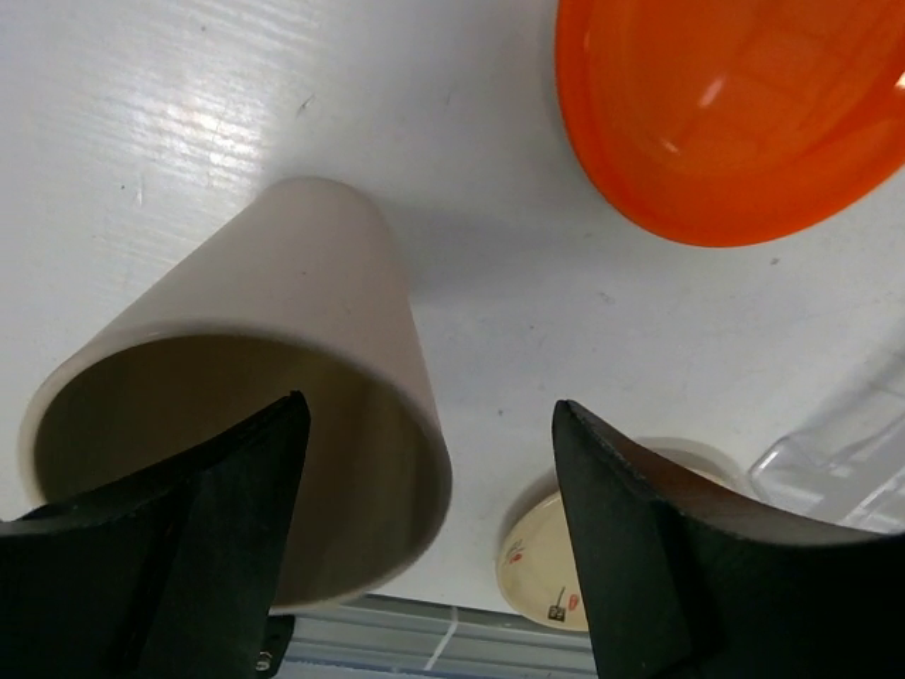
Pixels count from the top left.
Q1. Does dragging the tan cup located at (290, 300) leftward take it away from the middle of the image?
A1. Yes.

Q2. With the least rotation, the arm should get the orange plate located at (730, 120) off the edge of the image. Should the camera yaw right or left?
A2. Left.

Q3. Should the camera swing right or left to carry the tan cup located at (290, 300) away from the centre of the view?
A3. Right.

